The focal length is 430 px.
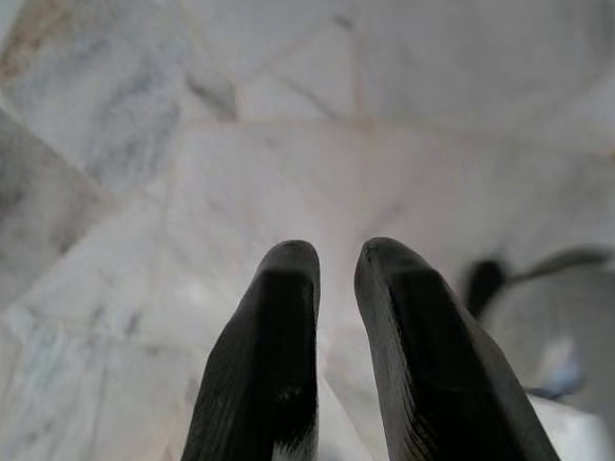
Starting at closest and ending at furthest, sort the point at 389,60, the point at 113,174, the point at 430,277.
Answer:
1. the point at 430,277
2. the point at 389,60
3. the point at 113,174

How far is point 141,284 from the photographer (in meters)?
0.767

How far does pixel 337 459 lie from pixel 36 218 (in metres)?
0.726

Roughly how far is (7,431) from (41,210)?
45.0 cm

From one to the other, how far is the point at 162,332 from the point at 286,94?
0.470 m

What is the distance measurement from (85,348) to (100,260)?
17.2 centimetres

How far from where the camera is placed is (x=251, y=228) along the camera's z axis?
720mm

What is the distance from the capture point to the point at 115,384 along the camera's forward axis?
2.580ft

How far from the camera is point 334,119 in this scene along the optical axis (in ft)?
2.228

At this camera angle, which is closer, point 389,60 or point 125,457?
point 389,60

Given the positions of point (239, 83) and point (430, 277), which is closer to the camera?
point (430, 277)

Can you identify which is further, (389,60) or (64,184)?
(64,184)

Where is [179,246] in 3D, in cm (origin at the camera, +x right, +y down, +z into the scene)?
(-22.7, 2.8, 74.8)

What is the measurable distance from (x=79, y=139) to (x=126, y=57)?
0.600 feet

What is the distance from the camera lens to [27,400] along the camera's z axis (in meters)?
0.833

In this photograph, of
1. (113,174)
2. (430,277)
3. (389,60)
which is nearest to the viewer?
(430,277)

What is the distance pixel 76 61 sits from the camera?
824 millimetres

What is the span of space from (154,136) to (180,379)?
43.8 centimetres

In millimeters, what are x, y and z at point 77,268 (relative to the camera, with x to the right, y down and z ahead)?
(-443, 73, 808)

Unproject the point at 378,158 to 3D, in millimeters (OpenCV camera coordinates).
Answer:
(110, -112, 664)

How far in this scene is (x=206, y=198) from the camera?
73.4 cm

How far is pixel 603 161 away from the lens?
1.968 ft

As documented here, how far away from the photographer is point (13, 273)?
0.847 meters
